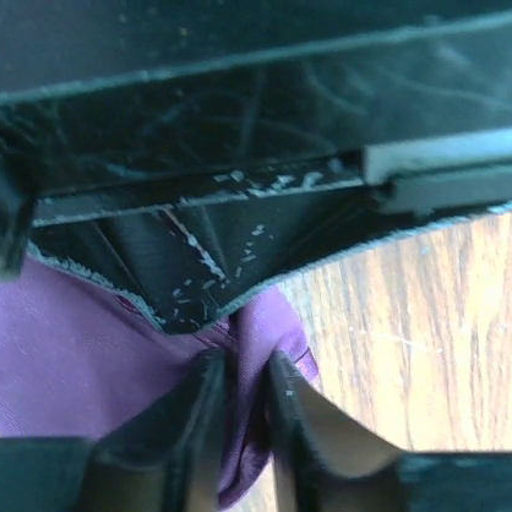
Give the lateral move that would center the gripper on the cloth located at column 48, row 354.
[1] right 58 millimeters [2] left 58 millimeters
2
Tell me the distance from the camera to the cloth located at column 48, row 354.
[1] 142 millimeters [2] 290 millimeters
1
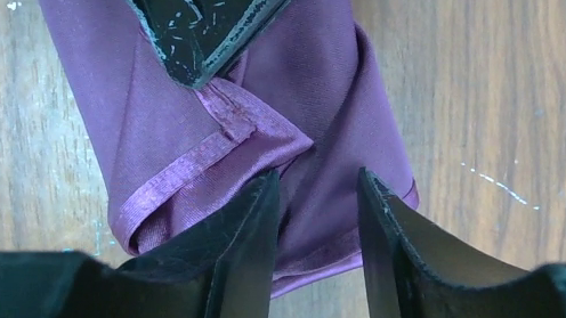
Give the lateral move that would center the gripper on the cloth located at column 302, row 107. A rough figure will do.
left 5 millimeters
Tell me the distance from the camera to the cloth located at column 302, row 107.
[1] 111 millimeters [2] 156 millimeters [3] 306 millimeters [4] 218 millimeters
2
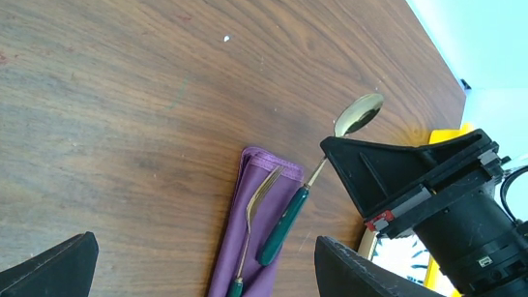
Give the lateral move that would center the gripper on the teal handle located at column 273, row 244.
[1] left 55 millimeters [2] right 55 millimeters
2
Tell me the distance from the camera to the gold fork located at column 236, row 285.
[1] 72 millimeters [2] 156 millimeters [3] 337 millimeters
3
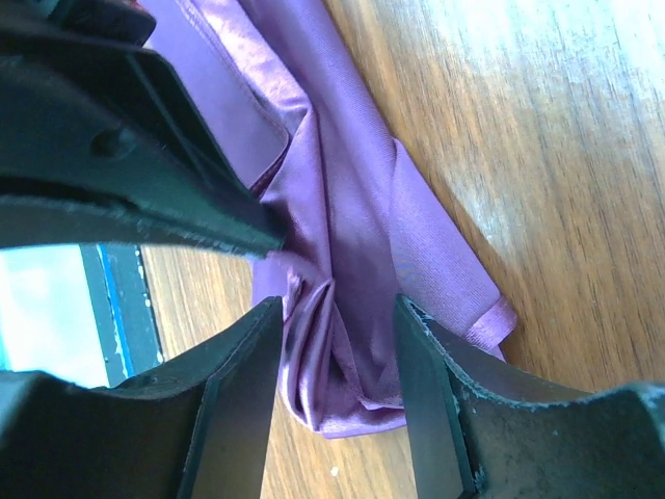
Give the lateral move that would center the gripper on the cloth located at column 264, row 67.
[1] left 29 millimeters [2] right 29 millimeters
1
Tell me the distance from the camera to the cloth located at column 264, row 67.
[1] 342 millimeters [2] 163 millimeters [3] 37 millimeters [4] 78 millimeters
2
